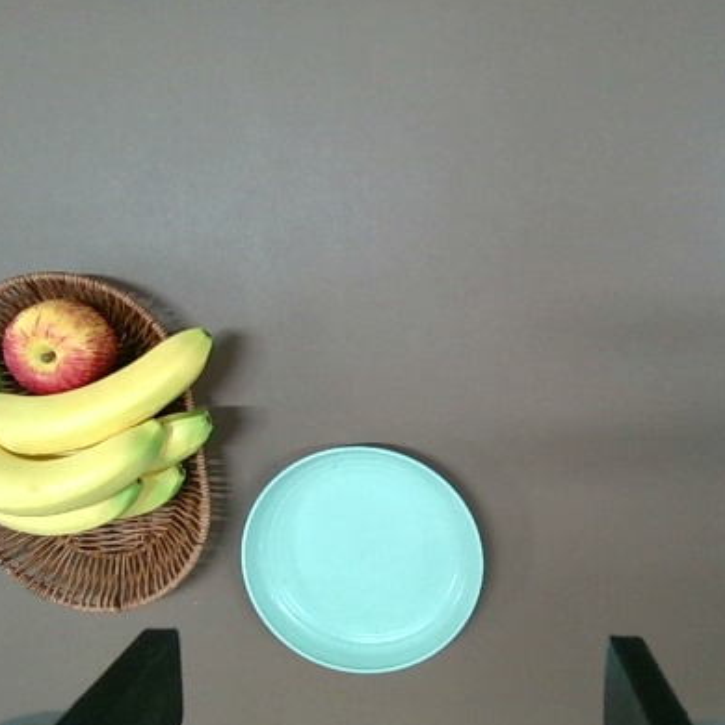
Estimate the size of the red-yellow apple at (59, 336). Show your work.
True size: about 6.6 cm
Opposite edges: (59, 300), (59, 391)
Size in the image = 391 - 300 = 91 px
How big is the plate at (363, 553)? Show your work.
True size: about 19.8 cm
Opposite edges: (242, 559), (482, 559)
Size in the image = 482 - 242 = 240 px
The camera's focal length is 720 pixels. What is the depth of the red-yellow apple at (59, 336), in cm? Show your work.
Distance = focal length * true size / size in the image = 720 * 6.6 / 91 = 52.2 cm
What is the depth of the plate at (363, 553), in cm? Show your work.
Distance = focal length * true size / size in the image = 720 * 19.8 / 240 = 59.4 cm
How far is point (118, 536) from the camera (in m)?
0.611
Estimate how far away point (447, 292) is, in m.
0.565
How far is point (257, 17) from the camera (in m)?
0.530
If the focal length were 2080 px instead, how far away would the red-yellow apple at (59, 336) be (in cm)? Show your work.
Distance = focal length * true size / size in the image = 2080 * 6.6 / 91 = 150.9 cm
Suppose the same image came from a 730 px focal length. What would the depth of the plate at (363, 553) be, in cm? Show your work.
Distance = focal length * true size / size in the image = 730 * 19.8 / 240 = 60.2 cm
